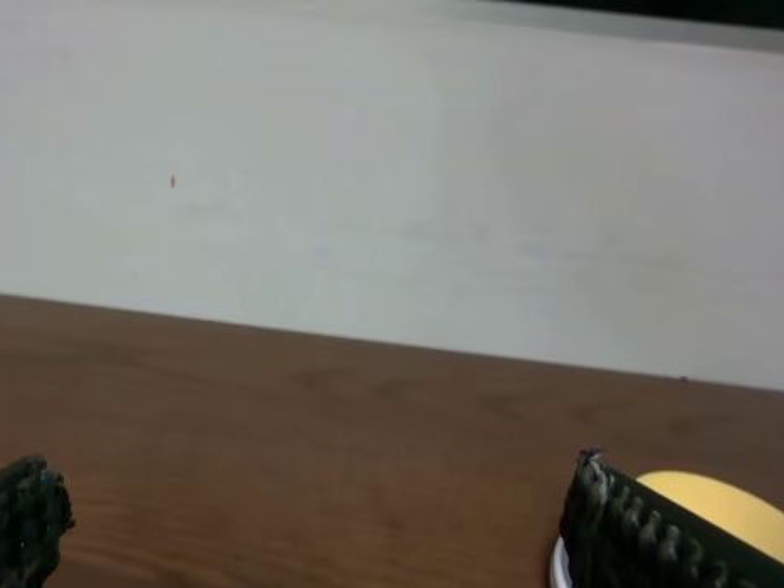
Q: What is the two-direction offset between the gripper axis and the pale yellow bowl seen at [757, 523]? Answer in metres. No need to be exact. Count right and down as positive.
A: [0.28, 0.20]
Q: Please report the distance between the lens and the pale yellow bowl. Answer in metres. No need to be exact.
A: 0.34
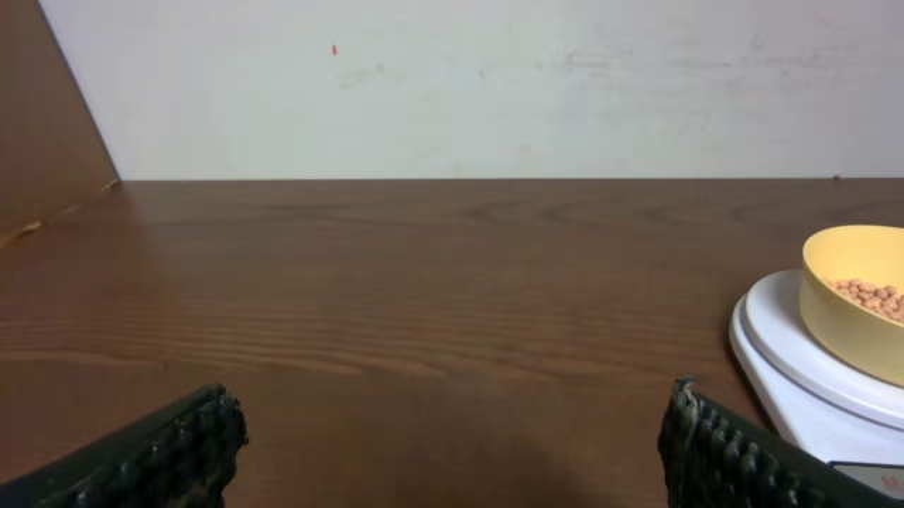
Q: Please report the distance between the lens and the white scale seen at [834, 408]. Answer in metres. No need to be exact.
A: 0.25
